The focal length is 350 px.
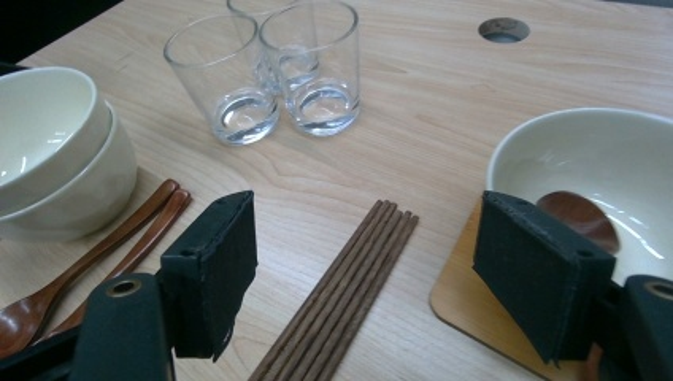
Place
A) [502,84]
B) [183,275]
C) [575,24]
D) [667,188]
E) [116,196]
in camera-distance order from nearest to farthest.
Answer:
1. [183,275]
2. [667,188]
3. [116,196]
4. [502,84]
5. [575,24]

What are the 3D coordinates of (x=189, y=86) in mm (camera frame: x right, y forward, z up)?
(-111, 261, 79)

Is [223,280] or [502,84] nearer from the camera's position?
[223,280]

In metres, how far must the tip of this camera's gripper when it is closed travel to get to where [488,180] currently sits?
0.09

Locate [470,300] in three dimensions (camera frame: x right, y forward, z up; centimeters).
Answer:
(7.8, 19.9, -6.4)

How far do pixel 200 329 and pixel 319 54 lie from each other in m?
0.20

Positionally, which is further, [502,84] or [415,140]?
[502,84]

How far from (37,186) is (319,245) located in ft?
0.57

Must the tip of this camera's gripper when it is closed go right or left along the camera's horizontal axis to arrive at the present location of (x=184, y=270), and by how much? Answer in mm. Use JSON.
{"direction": "left", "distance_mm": 38}

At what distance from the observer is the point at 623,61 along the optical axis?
30.5 cm

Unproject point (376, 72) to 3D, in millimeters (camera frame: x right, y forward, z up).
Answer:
(41, 343, 117)

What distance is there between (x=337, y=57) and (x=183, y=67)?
0.358 ft

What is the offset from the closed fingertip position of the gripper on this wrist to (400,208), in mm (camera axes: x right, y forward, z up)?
(38, 134, -7)

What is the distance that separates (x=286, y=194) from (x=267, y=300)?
0.272 feet

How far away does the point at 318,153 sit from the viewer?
11.37 inches

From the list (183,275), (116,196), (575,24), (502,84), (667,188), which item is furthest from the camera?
(575,24)

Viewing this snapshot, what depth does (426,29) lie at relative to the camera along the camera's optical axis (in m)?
0.38

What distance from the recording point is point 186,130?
330 millimetres

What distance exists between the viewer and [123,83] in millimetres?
398

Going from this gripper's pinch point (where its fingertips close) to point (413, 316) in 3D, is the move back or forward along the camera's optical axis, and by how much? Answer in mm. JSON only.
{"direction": "forward", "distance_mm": 89}

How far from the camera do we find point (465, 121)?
28.8 cm

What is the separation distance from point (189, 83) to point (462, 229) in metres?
0.22

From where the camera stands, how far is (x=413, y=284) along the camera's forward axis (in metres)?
0.21

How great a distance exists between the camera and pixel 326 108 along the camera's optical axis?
27.9 centimetres

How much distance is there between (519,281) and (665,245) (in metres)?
0.17

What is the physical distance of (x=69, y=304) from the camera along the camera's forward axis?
234 millimetres
